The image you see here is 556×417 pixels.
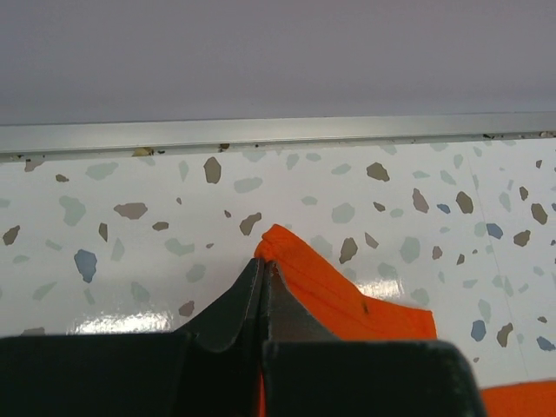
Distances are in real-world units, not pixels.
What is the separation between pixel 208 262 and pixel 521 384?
0.241 m

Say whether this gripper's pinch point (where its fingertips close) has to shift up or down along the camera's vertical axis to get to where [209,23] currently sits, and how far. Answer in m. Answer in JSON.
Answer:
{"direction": "up", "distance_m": 0.116}

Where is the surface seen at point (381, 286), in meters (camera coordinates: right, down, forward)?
(0.071, 0.054, 0.244)

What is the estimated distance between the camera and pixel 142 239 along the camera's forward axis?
0.224m

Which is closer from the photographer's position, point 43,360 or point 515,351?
point 43,360

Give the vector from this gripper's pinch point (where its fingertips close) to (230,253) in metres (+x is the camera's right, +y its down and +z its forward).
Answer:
(-0.028, 0.004, 0.083)

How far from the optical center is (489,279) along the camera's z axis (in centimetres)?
26.0

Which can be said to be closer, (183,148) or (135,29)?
(135,29)

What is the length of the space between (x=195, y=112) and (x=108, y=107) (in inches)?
2.21

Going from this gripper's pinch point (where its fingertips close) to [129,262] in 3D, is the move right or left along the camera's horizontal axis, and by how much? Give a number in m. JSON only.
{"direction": "left", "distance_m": 0.092}

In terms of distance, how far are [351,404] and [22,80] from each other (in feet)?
0.758

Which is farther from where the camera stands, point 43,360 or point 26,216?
point 26,216

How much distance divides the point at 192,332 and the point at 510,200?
300 millimetres

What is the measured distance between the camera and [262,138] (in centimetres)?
26.1

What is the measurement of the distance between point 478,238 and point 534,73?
12.9 centimetres

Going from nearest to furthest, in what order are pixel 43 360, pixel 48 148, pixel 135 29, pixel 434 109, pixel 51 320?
1. pixel 43 360
2. pixel 135 29
3. pixel 51 320
4. pixel 48 148
5. pixel 434 109

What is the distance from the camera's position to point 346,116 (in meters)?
0.270

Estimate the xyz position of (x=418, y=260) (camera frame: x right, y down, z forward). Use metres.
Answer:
(0.101, 0.037, 0.254)

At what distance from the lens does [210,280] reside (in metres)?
0.225

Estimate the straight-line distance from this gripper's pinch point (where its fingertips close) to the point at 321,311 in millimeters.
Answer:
90

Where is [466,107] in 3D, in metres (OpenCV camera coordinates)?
(0.153, -0.087, 0.282)

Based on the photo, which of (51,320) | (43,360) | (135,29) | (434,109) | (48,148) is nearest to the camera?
(43,360)

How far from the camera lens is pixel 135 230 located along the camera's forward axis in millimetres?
225

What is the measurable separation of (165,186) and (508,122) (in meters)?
0.301

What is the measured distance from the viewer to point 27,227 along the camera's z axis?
0.700ft

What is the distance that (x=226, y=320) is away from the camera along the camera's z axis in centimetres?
8.3

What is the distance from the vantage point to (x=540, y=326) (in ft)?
0.843
